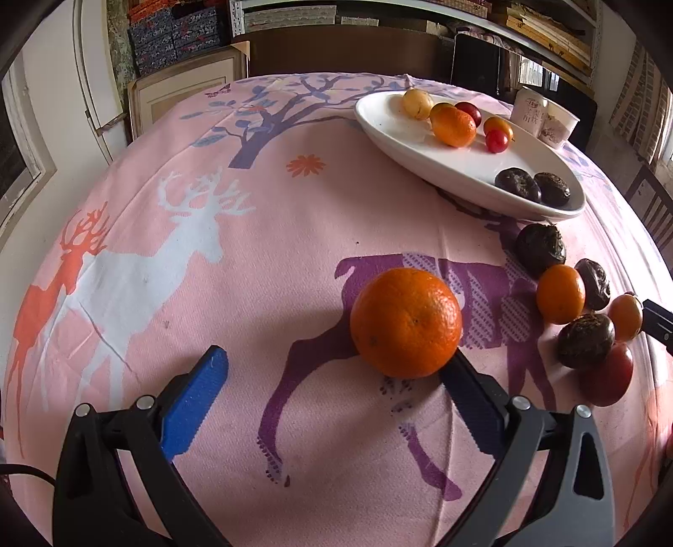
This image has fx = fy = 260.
the spot at pixel (525, 353) range from camera (inches) = 4
the spot at pixel (385, 171) camera range (inches) = 8
direct distance the spot at pixel (525, 353)–the spot at pixel (469, 151) (inches) = 8
depth to the spot at pixel (469, 151) (inches) = 9
camera-to-spot at pixel (518, 194) distance (inches) = 6
sensor-to-spot at pixel (261, 233) distance (inches) = 6
the spot at pixel (252, 463) distance from viewpoint (inches) = 3
the spot at pixel (427, 386) depth value (inches) = 4
